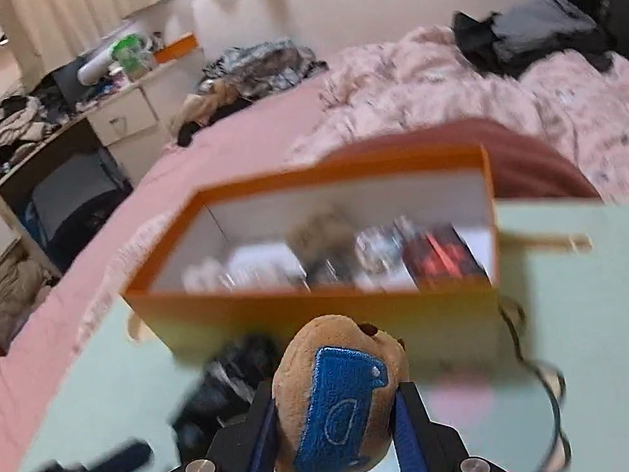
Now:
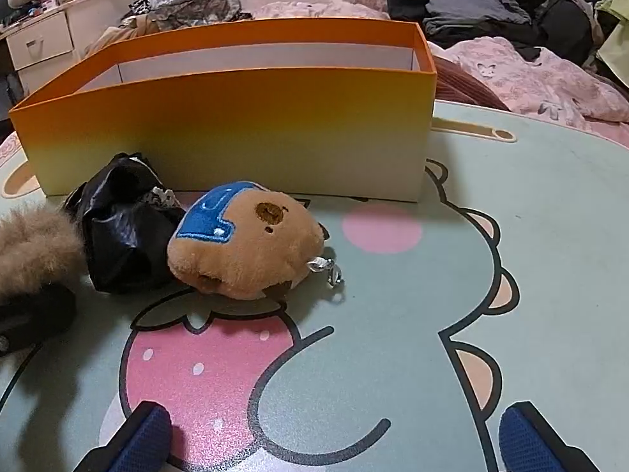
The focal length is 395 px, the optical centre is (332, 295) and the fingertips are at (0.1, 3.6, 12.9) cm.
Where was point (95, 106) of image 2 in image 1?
[205, 301]
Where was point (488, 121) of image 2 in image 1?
[565, 224]
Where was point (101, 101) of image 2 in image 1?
[210, 299]
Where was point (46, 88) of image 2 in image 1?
[151, 260]
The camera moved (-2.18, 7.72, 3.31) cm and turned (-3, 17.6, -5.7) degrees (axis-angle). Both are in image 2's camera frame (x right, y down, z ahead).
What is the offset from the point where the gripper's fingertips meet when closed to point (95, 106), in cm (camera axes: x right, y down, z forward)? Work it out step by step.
Match in image 1: (205, 301)
Lens distortion: too large to triangulate
Estimated depth ≈ 15.3 cm
Right of the camera ≈ -11.7 cm
Down from the camera ≈ -9.3 cm
From the fingertips = (right, down, depth) - fingertips = (-11.7, -9.3, 15.3) - (0.1, 3.6, 12.9) = (-11.8, -12.9, 2.4) cm
Between the fingers? no
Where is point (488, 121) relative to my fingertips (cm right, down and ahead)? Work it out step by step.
Match in image 1: (565, 224)
Lens distortion: too large to triangulate
Estimated depth ≈ 25.8 cm
Right of the camera ≈ 11.6 cm
Down from the camera ≈ -13.0 cm
From the fingertips = (right, down, depth) - fingertips = (11.6, -13.0, 25.8) - (0.1, 3.6, 12.9) = (11.5, -16.6, 12.9) cm
Between the fingers? no
